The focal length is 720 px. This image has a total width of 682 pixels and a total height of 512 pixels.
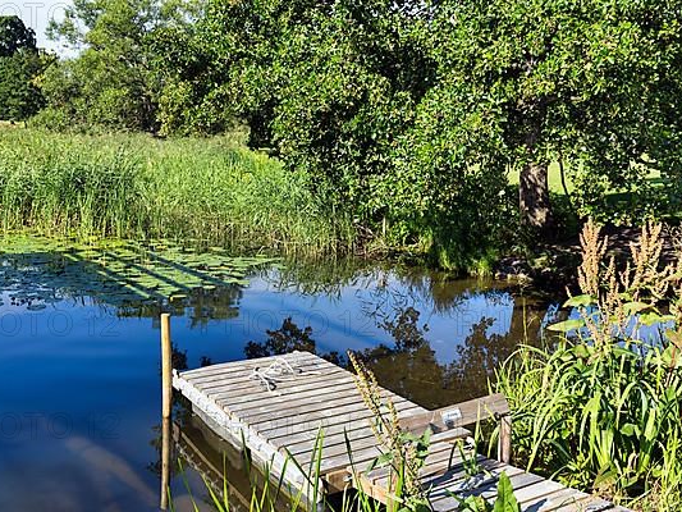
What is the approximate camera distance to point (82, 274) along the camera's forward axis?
8.76 meters

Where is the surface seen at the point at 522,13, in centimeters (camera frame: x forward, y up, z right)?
(615, 207, 155)

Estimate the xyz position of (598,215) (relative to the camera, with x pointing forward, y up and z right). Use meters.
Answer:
(8.21, 0.46, 2.92)

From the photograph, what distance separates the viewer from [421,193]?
22.7ft

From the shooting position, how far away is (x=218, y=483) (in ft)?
14.9

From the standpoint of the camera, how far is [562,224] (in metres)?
11.5

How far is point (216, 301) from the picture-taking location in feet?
27.7

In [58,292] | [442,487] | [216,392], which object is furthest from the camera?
[58,292]

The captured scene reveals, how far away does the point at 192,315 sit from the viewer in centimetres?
792

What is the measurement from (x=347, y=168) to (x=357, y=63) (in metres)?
1.17

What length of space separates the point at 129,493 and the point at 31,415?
1503mm

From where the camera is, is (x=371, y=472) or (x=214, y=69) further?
(x=214, y=69)

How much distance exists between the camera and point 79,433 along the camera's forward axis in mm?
4995

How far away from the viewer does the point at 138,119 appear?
3115cm

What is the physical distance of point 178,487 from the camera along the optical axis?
4375 mm

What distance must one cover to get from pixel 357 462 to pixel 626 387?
1.54 m

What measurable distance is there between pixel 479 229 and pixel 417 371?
4.19m

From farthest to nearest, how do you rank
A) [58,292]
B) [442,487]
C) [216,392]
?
[58,292] → [216,392] → [442,487]

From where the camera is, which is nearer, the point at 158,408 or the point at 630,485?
the point at 630,485

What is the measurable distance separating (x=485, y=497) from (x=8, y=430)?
3.39 meters

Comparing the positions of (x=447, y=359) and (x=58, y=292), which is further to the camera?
(x=58, y=292)

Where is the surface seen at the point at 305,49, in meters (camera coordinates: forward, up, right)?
(7.42, 2.14, -0.37)

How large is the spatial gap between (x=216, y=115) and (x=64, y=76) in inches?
1011
